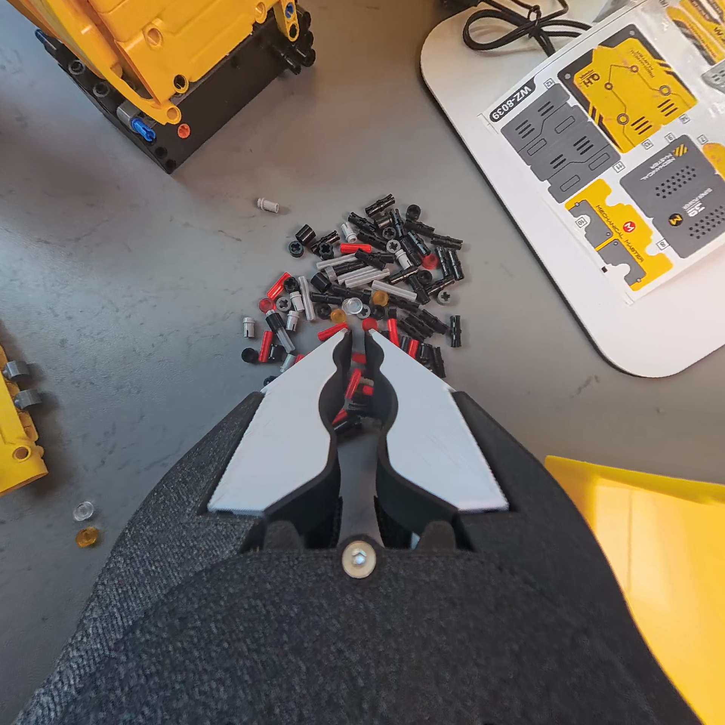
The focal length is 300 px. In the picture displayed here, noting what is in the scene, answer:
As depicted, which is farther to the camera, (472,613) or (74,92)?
(74,92)

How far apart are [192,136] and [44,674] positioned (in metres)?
0.266

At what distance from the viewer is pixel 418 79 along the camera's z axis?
172mm

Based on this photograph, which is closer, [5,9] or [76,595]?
[76,595]

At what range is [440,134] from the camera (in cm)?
16.9

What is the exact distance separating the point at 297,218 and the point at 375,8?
0.135m

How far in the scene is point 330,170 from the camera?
167mm

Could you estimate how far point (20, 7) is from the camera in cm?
12.5

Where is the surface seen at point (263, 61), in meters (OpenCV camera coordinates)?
(-0.052, -0.157, 0.158)

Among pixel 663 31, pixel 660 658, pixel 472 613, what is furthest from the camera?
pixel 663 31

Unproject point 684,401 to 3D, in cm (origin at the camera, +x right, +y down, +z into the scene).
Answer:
(16.4, 2.0, 15.5)

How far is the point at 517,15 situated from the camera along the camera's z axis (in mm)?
161

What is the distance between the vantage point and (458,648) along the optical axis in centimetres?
4.2

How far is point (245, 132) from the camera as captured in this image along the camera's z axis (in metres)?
0.168

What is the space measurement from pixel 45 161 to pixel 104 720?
243 mm

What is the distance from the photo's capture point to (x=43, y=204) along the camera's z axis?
16.2cm

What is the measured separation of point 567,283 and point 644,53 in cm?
12.7

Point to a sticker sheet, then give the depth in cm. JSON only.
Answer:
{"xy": [612, 157], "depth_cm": 15.5}
